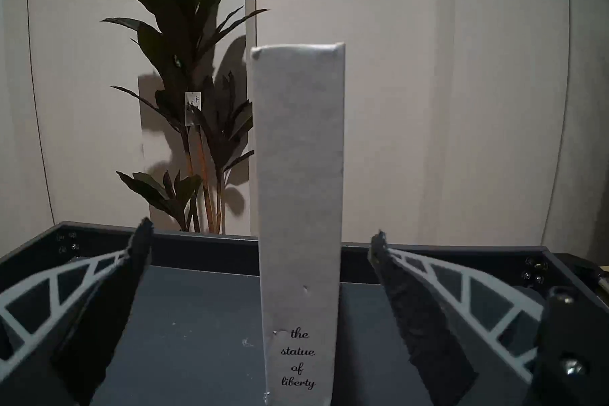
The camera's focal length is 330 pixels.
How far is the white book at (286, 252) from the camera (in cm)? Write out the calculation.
Actual size ≈ 3.9 cm
Edge pixels: (258, 252), (340, 252)
Size in the image = 340 - 258 = 82 px
Distance = focal length × actual size / size in the image = 330 × 3.9 / 82 = 15.7 cm
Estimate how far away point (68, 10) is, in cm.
155.7
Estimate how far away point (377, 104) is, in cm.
143.4
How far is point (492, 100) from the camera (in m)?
1.179
